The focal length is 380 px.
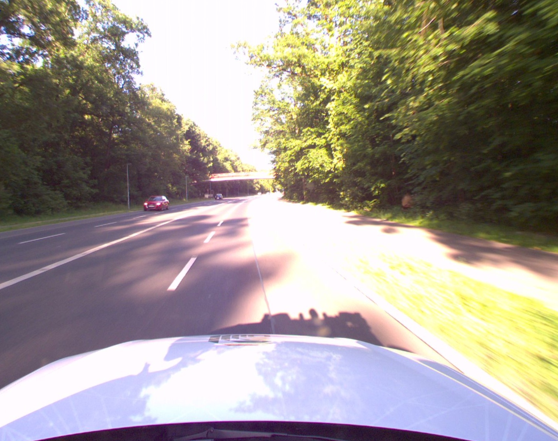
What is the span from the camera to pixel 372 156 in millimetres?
24233

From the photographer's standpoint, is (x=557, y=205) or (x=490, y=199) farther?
(x=490, y=199)

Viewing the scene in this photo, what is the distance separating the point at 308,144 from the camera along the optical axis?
111 feet

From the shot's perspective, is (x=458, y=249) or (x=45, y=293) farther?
(x=458, y=249)

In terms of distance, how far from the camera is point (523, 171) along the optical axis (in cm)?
1191

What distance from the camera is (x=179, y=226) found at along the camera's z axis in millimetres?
17234

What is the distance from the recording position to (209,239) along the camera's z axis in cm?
1239

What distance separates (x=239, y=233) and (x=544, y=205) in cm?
919

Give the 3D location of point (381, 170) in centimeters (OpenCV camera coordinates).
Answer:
(610, -304, 2381)

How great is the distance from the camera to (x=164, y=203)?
3499 centimetres

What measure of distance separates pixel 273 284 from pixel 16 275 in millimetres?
4882

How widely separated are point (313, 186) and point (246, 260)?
3813 cm

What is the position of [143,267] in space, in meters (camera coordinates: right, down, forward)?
(-2.87, 0.97, 7.73)

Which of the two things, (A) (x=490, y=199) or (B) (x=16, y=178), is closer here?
(A) (x=490, y=199)

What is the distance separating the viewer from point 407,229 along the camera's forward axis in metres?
14.8

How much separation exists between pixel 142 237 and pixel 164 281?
691 cm

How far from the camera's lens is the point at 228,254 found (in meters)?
9.47

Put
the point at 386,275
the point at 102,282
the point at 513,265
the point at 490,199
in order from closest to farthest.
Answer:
the point at 102,282 → the point at 386,275 → the point at 513,265 → the point at 490,199

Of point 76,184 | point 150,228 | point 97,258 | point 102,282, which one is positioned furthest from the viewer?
point 76,184

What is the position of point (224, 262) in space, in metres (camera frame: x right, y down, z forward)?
(-1.28, 0.91, 8.49)

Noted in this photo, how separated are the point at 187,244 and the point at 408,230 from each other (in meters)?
8.05

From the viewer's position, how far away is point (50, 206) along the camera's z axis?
28.7m

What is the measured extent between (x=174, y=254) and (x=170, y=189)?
231ft
